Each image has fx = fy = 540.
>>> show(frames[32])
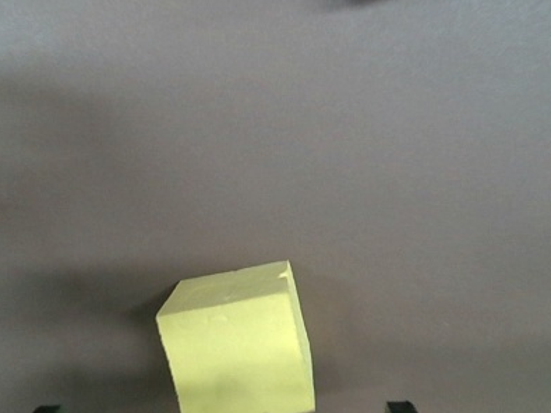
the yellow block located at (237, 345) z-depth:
237 millimeters.
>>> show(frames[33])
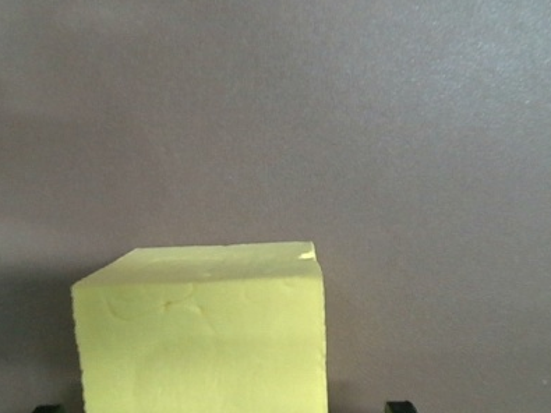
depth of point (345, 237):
184 millimeters.
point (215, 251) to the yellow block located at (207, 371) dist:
53 millimeters.
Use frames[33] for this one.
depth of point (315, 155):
183 millimeters.
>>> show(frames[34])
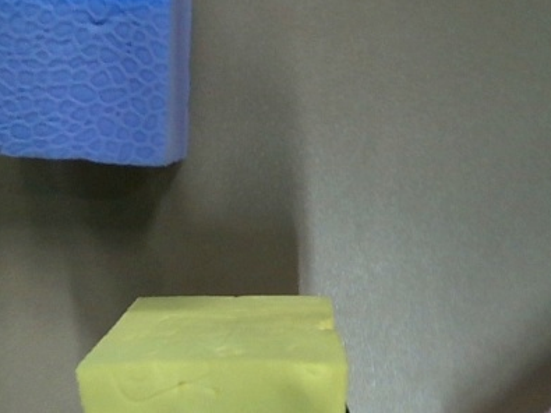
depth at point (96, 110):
132 millimeters.
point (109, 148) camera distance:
133 millimeters.
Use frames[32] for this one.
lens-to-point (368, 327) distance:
296 millimeters.
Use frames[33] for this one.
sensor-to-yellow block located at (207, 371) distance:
124 millimeters.
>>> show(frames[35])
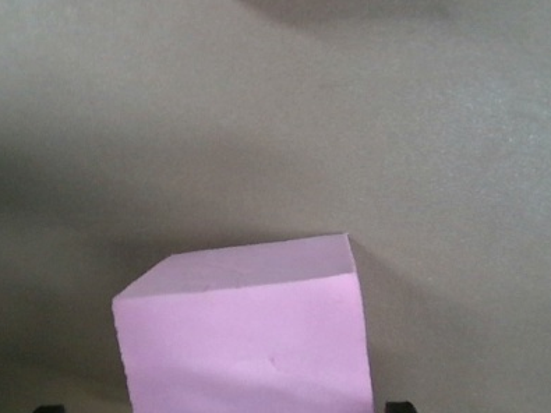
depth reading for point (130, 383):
135 millimeters.
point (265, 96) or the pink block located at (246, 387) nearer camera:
The pink block located at (246, 387).
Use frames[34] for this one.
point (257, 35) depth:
191 millimeters.
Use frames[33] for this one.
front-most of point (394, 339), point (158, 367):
Point (158, 367).
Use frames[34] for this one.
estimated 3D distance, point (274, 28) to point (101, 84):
81 millimeters.
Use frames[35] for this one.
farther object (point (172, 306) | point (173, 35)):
Point (173, 35).
